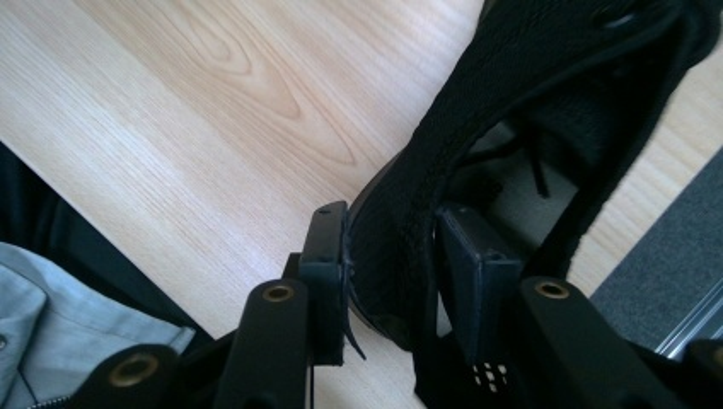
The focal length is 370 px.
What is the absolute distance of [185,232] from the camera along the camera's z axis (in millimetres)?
197

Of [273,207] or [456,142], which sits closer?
[456,142]

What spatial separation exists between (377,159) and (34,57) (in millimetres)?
195

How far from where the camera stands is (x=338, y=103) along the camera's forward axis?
0.200m

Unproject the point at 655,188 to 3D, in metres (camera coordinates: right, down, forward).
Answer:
(0.159, -0.009, 0.199)

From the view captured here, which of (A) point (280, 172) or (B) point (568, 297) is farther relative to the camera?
(A) point (280, 172)

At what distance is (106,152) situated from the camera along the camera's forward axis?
19.9 cm

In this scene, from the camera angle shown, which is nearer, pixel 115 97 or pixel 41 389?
pixel 115 97

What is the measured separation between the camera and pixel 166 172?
7.82 inches

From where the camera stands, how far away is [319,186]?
19.9 cm

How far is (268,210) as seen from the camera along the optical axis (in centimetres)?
19.8

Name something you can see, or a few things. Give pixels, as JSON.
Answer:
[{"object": "heel wall", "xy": [384, 256]}]

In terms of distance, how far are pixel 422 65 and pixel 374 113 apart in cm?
3.7

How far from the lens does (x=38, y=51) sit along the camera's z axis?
0.201 m

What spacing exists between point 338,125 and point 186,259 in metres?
0.108

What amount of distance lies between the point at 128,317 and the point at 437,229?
24.7cm

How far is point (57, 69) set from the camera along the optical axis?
0.659 ft

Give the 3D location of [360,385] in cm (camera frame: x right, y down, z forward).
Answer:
(0.0, 9.5, 19.2)
